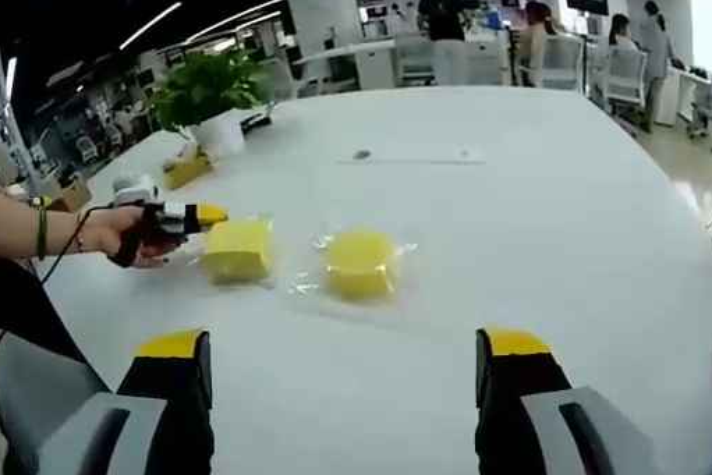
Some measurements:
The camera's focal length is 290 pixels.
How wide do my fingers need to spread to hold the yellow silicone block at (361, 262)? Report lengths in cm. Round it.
8
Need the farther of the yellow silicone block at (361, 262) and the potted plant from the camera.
potted plant
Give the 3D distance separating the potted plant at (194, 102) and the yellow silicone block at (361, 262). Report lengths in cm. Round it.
65
